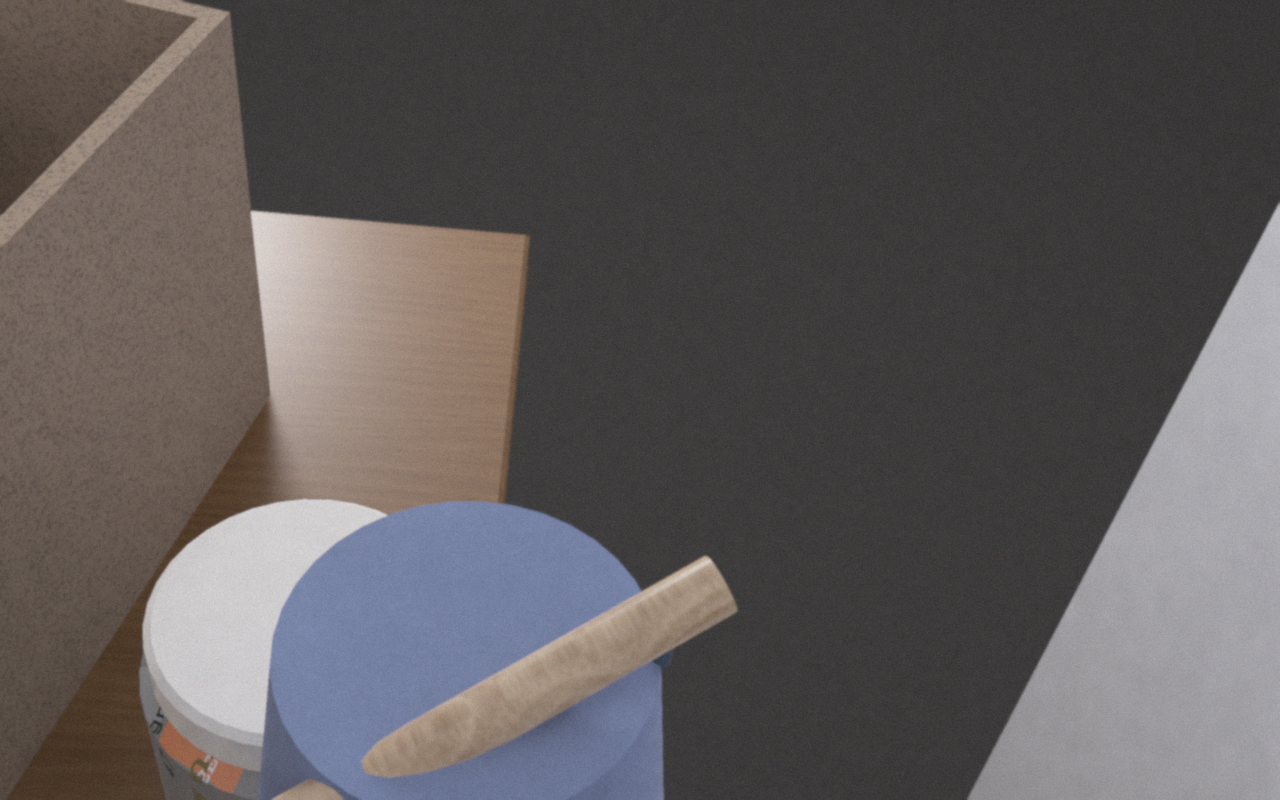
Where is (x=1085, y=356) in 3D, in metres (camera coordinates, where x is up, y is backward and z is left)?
(0.057, -1.839, -0.583)

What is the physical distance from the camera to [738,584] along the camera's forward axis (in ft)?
4.944

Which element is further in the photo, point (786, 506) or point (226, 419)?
point (786, 506)

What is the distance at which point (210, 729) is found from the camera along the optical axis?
1.030 ft

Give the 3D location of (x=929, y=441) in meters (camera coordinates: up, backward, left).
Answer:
(-0.050, -1.695, -0.349)

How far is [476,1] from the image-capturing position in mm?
2322

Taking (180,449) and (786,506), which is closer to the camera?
(180,449)

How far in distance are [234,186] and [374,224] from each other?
0.550 feet

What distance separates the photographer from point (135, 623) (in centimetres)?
48.0

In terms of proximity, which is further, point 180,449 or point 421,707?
point 180,449

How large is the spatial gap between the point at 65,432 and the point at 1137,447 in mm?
1530

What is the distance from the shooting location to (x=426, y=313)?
60.8cm

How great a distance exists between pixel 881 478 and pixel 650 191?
58.9 centimetres

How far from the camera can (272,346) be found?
1.915ft

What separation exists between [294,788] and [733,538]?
54.06 inches

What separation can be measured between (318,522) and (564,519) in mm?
1193

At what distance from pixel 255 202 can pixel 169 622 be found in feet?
5.366

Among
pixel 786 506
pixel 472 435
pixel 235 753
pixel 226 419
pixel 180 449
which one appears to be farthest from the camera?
pixel 786 506

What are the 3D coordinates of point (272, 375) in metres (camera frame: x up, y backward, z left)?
(0.010, -0.572, 0.149)

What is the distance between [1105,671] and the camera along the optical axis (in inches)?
31.74

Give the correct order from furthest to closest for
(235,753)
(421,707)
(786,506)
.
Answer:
(786,506) → (235,753) → (421,707)

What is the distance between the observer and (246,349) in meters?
0.528

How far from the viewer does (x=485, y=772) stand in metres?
0.191
